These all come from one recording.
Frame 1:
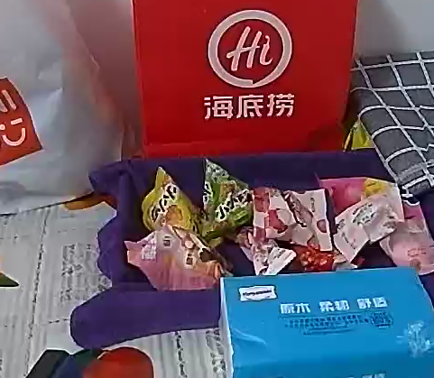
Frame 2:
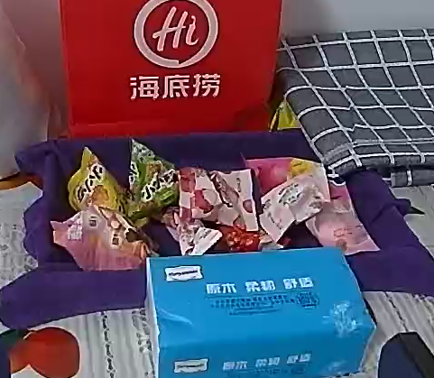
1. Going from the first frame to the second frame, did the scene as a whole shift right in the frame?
no
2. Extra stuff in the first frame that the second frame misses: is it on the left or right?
left
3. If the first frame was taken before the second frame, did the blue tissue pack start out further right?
yes
